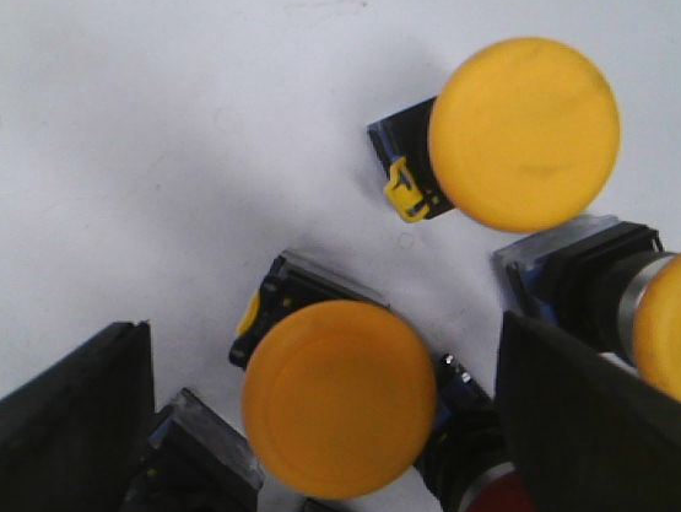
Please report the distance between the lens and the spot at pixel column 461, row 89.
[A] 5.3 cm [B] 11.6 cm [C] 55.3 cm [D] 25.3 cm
B

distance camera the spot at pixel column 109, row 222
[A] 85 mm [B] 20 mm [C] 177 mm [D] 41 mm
C

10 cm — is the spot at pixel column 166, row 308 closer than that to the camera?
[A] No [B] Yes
A

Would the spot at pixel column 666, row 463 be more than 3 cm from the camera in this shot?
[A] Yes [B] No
A

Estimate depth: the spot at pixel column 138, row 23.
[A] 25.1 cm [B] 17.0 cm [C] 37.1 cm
B

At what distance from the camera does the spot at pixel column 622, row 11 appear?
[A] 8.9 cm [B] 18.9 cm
B

